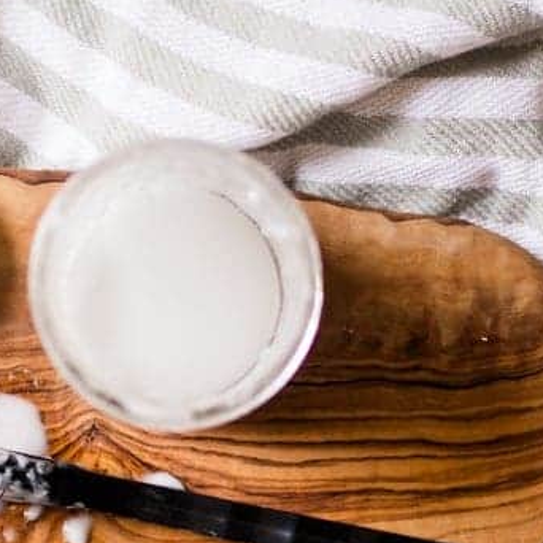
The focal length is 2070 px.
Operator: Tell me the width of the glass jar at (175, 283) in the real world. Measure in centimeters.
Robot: 7.4 cm
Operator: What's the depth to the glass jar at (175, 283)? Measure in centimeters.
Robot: 53.0 cm
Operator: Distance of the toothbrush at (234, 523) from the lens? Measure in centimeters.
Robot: 54.7 cm
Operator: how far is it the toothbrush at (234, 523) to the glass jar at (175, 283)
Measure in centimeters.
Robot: 6.7 cm
